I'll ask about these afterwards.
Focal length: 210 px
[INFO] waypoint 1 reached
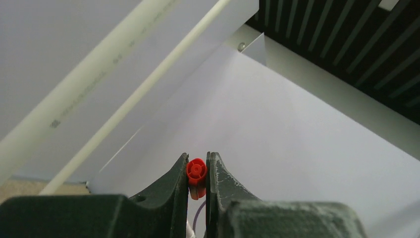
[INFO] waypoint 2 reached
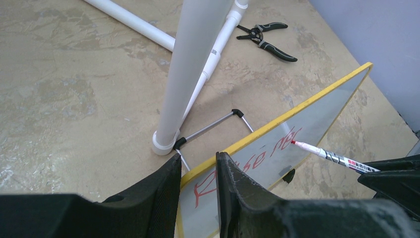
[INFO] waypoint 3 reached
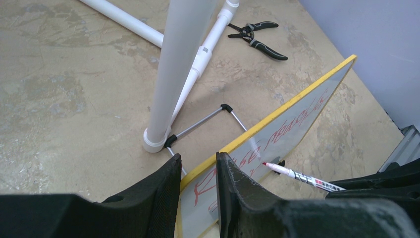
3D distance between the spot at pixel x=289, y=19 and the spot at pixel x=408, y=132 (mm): 490
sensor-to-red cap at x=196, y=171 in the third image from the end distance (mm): 118
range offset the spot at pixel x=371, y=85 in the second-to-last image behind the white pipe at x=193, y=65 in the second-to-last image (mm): 483
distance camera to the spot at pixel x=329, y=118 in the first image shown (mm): 780
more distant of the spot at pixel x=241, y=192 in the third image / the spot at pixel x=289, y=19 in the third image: spot at pixel x=289, y=19 in the third image
